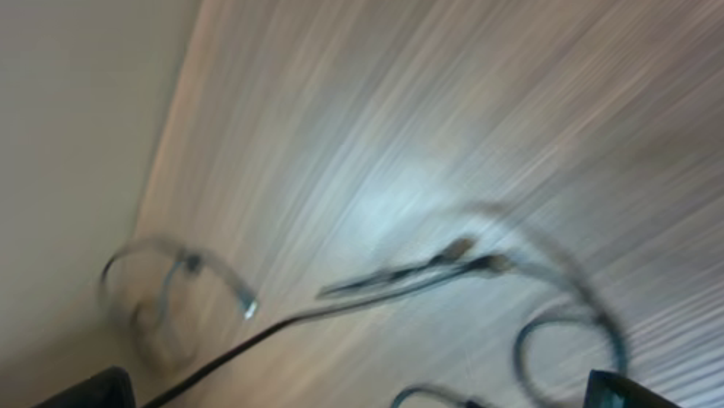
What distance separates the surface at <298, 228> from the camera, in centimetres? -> The depth is 54.1 cm.
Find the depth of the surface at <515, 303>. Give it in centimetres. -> Looks like 40.4 cm.
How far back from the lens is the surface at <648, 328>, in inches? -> About 13.6 in from the camera.
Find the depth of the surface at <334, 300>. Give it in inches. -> About 21.3 in from the camera.
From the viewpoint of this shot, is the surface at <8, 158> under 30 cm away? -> No.
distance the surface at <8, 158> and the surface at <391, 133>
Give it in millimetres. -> Close to 415 mm.
